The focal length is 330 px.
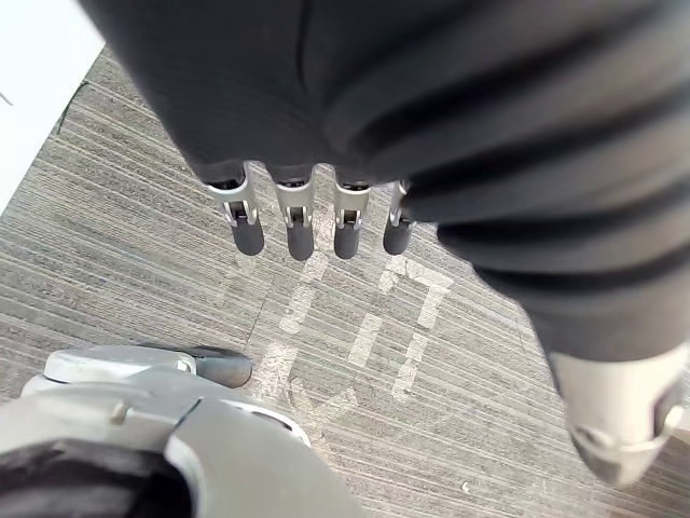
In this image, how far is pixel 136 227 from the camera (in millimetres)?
612

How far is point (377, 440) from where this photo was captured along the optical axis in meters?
0.677

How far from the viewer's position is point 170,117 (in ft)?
0.260

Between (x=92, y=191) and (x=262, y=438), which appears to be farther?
(x=92, y=191)

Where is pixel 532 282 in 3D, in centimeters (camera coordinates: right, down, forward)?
(4.1, 0.3, 7.3)

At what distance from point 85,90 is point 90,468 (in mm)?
685

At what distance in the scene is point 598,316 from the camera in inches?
2.71

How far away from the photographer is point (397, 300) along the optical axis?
71.9cm

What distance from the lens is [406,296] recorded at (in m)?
0.728

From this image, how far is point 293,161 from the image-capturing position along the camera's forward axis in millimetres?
90

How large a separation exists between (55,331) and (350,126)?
0.723 meters

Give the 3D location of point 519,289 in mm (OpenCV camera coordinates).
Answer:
(39, 5, 75)

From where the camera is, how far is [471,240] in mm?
73

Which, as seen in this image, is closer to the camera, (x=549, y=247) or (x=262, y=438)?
(x=549, y=247)

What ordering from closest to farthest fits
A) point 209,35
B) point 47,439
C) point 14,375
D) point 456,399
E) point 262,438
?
point 209,35 < point 262,438 < point 47,439 < point 14,375 < point 456,399

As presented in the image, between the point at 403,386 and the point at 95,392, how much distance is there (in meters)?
0.590

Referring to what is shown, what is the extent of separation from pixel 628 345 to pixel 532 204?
0.135ft

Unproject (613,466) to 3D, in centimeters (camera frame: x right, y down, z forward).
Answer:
(7.6, 5.7, 9.3)

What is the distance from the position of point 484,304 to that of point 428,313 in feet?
0.519

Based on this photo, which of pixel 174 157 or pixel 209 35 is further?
pixel 174 157

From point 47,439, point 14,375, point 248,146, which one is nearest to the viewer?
point 248,146

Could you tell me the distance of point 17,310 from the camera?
54.9 cm

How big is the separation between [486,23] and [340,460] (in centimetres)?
73.6
